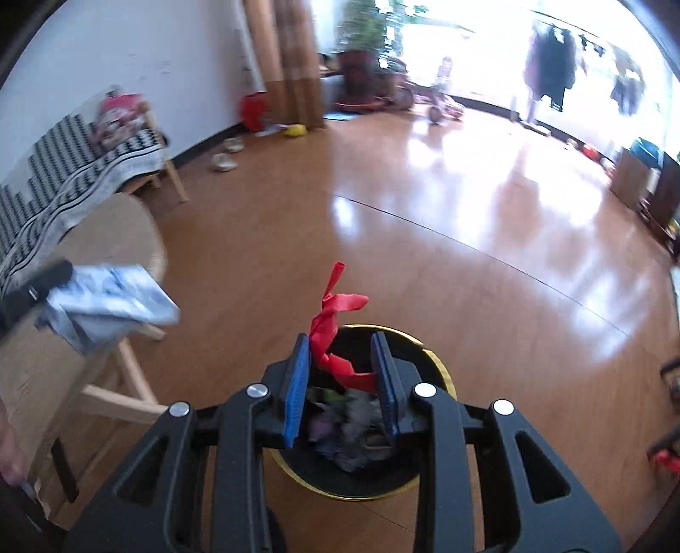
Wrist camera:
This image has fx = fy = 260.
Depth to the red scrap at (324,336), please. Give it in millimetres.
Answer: 121 millimetres
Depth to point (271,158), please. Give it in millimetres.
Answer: 1413 millimetres
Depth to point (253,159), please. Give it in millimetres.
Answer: 1440 millimetres
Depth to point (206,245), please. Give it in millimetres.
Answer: 935 millimetres
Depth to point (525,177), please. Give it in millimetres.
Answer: 1089 millimetres
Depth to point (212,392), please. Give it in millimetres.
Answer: 557 millimetres
